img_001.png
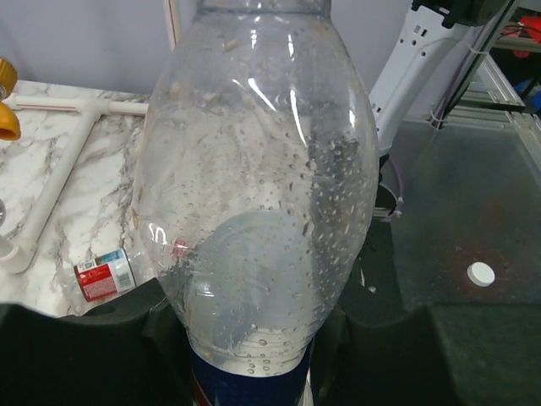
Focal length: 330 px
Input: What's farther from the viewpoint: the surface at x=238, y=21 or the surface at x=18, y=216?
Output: The surface at x=18, y=216
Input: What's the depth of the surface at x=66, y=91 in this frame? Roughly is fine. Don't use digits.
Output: Seventy-five centimetres
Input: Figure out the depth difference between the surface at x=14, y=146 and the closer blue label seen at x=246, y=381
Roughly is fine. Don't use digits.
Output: Fifty-six centimetres
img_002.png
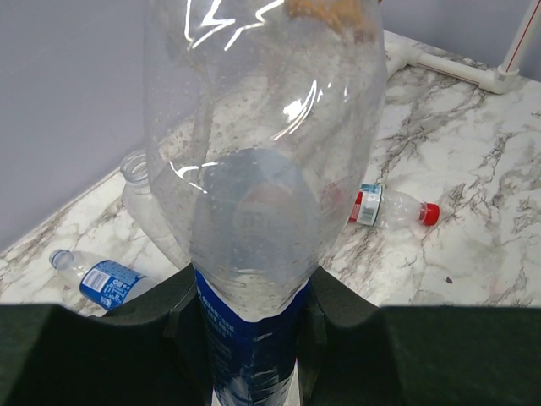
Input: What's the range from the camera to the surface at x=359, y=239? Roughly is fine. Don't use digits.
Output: Forty-nine centimetres
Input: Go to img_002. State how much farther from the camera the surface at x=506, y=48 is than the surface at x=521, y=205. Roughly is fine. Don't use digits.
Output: Eighteen centimetres
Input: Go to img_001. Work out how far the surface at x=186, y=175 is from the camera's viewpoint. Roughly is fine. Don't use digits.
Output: Six centimetres
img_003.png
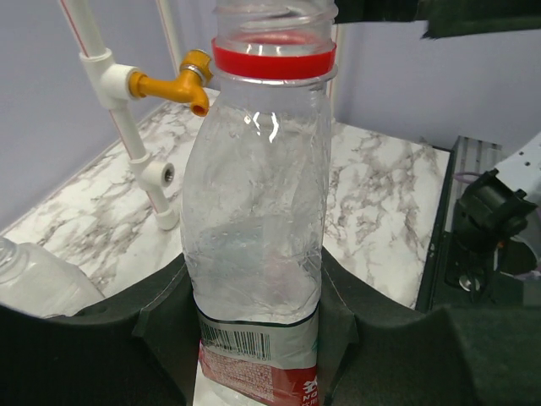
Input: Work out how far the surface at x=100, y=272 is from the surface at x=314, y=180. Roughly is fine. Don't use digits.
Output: Fifty-six centimetres
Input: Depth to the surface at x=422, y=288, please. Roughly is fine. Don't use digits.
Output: Fifty-two centimetres
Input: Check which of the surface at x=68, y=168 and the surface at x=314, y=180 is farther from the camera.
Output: The surface at x=68, y=168
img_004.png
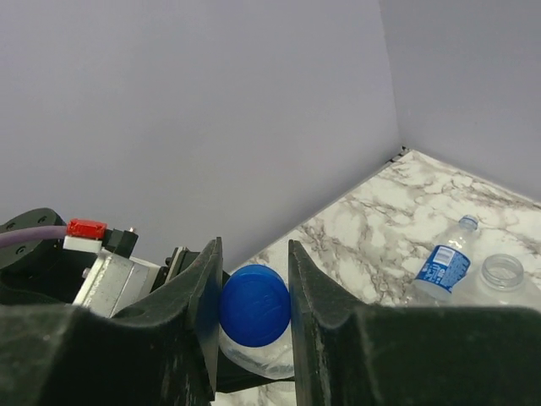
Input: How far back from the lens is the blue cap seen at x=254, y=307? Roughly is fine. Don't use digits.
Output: Twelve centimetres
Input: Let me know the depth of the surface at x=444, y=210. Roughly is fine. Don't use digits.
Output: Sixty-nine centimetres
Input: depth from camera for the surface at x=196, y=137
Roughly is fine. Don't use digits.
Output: Sixty-three centimetres
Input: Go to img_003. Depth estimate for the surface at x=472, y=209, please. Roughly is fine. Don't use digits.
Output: Fifty centimetres
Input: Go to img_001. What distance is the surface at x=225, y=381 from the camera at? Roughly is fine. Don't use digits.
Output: Eight centimetres
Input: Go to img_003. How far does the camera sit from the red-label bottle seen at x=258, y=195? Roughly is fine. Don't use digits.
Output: Nine centimetres
